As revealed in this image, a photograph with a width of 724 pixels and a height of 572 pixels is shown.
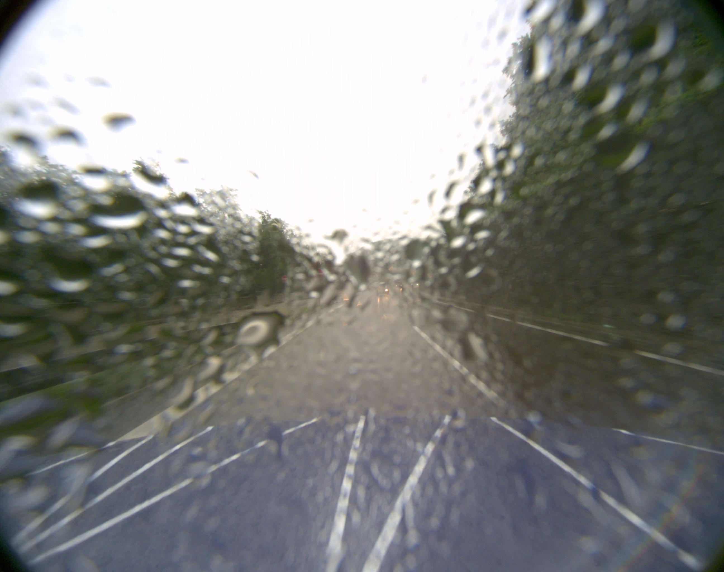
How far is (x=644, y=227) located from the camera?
719 cm

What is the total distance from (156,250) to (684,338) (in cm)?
2701

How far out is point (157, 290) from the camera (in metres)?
22.2

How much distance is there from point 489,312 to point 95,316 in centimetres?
1806

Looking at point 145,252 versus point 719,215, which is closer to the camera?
point 719,215

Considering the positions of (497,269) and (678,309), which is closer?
(678,309)

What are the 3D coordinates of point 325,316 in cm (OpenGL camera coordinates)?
(-199, -148, -1349)

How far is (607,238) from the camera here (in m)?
8.35

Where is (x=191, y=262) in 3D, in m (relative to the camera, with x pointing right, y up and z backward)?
(-14.80, 2.29, -21.88)

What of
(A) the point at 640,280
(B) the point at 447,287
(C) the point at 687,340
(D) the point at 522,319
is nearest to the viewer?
(C) the point at 687,340

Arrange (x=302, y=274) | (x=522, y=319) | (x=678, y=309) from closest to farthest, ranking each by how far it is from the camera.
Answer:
(x=678, y=309) → (x=522, y=319) → (x=302, y=274)

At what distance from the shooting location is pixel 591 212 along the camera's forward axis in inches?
364

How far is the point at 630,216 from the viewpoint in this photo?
25.4ft

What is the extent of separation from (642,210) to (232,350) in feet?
39.7

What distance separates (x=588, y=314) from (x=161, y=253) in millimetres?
25731

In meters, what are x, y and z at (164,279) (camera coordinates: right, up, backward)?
(-17.38, 0.83, -22.16)

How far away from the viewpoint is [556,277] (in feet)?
33.3

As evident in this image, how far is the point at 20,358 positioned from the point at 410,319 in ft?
42.1

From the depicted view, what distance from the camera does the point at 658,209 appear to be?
6.97m

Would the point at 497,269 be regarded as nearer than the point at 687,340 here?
No

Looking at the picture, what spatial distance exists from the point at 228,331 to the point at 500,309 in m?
13.1

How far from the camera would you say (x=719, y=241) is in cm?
557

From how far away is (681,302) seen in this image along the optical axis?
591 centimetres
